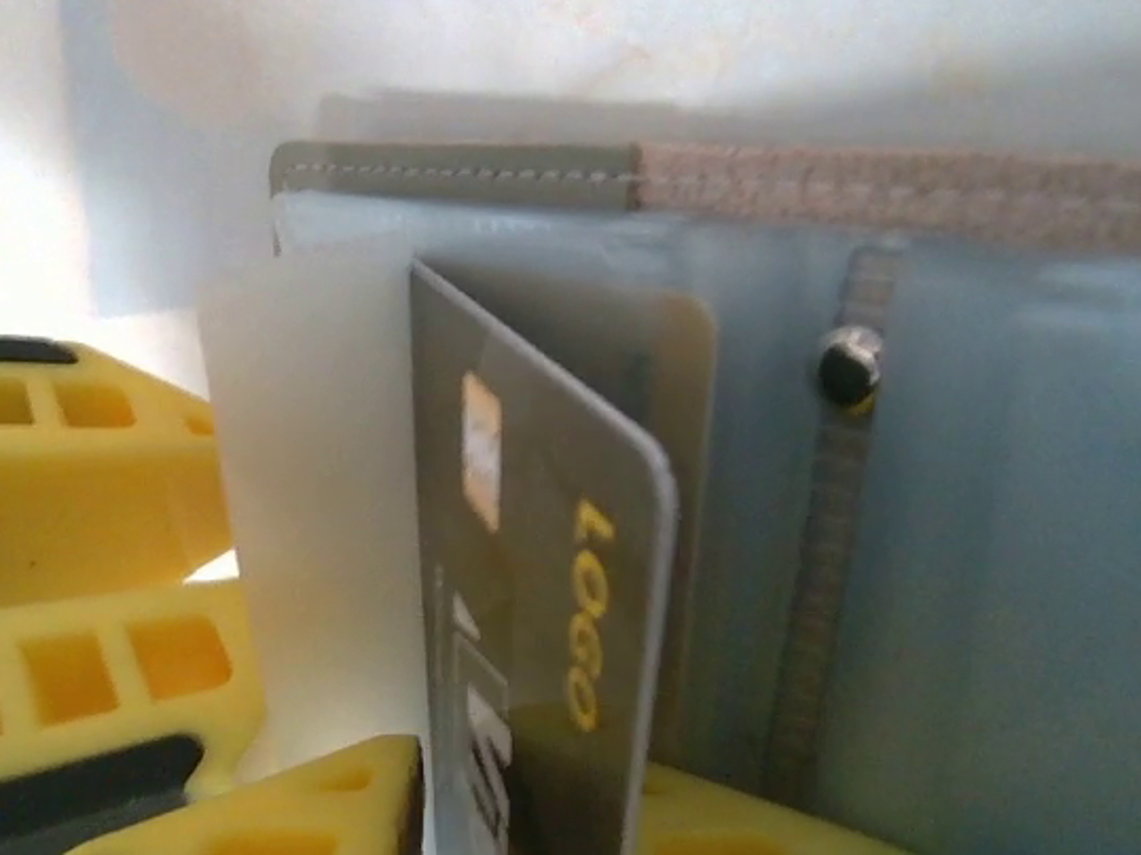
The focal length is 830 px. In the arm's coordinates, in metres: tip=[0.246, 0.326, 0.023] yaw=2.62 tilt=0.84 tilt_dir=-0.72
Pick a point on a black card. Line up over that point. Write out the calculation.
Black card: at (528, 669)
Where the gripper would land: (492, 775)
Error right in the picture: about 0.016 m
Error up in the picture: about 0.025 m
Picture right, in the arm's axes = (cos(yaw), sin(yaw)) = (cos(2.62), sin(2.62)) = (-0.867, 0.498)
Picture up, in the arm's axes = (-sin(yaw), cos(yaw)) = (-0.498, -0.867)
Move = error right * picture right + error up * picture up = 0.016 * (-0.867, 0.498) + 0.025 * (-0.498, -0.867) = (-0.026, -0.014) m
New position = tip + move = (0.246, 0.326) + (-0.026, -0.014) = (0.220, 0.312) m
Distance to move = sqrt((-0.026)^2 + (-0.014)^2) = 0.030 m
Lined up before moving (within 0.02 m)? 0.030 >= 0.02, so no
